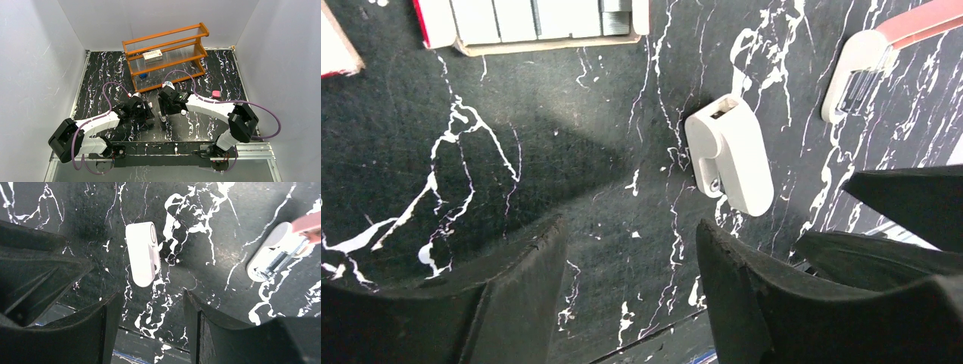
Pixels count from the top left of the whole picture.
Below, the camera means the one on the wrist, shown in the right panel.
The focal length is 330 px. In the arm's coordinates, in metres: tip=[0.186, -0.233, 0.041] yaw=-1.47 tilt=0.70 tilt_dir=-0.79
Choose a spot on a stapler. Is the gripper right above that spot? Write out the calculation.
Stapler: pixel (730, 156)
Going straight down, the gripper lands at: (600, 198)
Offset right in the image ≈ 0.057 m
Offset up in the image ≈ 0.023 m
Image right, in the arm's axes = (cos(yaw), sin(yaw)) = (cos(-1.47), sin(-1.47)) = (0.101, -0.995)
Image up, in the arm's axes = (-sin(yaw), cos(yaw)) = (0.995, 0.101)
Move = offset right × image right + offset up × image up = 0.057 × (0.101, -0.995) + 0.023 × (0.995, 0.101) = (0.029, -0.054) m
Target = tip + move = (0.186, -0.233) + (0.029, -0.054) = (0.215, -0.287) m
Length of the move = √(0.029² + (-0.054)²) = 0.061 m
Lined up (within 0.02 m)? 0.061 ≥ 0.02, so no
